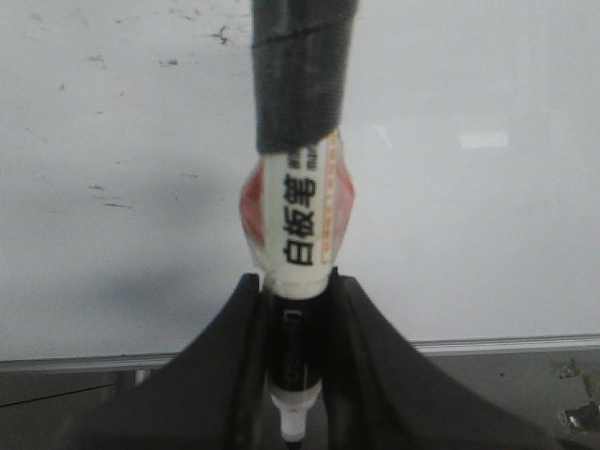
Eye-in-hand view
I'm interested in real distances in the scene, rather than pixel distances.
measured distance the spot at pixel (322, 182) to the spot at pixel (457, 243) ... 17cm
deeper of the spot at pixel (529, 115) and the spot at pixel (457, 243) ... the spot at pixel (457, 243)
the spot at pixel (543, 333) vs the spot at pixel (487, 186) farther ... the spot at pixel (543, 333)
the spot at pixel (322, 182) depth from viewpoint ... 10cm
measured depth of the spot at pixel (273, 236) ... 10cm
the spot at pixel (536, 119) depth estimate ... 20cm
distance the spot at pixel (487, 186) to the spot at pixel (273, 236) ... 15cm
